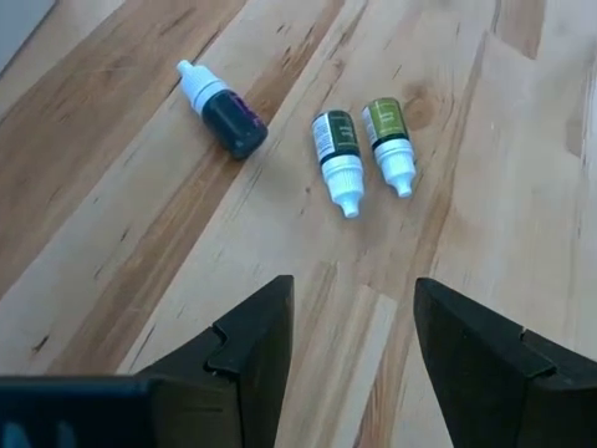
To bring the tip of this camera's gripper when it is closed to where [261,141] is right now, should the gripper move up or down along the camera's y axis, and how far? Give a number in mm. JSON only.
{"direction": "up", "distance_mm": 56}

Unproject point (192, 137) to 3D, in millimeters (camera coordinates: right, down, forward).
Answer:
(-47, -38, 182)

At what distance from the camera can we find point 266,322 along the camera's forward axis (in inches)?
3.00

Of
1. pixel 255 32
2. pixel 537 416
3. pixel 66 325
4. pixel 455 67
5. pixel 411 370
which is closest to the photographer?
pixel 537 416

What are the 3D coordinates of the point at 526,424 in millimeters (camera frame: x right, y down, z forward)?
(35, 30, 58)

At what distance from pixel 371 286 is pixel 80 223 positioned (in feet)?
0.39

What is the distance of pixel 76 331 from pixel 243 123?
10.1cm

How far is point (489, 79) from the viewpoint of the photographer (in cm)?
25.5

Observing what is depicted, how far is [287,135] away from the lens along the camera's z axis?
0.20 m

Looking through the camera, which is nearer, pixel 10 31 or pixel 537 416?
pixel 537 416

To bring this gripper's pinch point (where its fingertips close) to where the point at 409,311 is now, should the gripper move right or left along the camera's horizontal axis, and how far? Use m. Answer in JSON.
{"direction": "right", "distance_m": 0.032}

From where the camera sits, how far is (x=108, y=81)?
181 mm

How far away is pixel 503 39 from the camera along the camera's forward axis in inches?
10.85

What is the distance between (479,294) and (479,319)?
12.5 cm

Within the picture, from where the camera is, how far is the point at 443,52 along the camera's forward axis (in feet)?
0.82

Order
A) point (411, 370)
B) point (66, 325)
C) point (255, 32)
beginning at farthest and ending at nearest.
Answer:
point (255, 32) → point (411, 370) → point (66, 325)

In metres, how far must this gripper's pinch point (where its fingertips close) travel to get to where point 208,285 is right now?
0.07

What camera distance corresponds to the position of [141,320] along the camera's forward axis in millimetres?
148

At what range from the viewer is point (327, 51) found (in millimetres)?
224

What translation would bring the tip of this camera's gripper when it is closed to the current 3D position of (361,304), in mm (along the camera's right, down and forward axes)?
(10, 15, 64)

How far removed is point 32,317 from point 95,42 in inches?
4.82

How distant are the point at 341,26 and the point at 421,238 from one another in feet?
0.44

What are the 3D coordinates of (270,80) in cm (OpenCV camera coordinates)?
(-1.4, -7.3, 20.6)

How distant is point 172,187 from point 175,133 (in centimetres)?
2.6

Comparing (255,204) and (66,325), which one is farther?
(255,204)

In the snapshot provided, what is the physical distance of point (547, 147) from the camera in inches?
9.63

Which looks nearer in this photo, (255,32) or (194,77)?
(194,77)
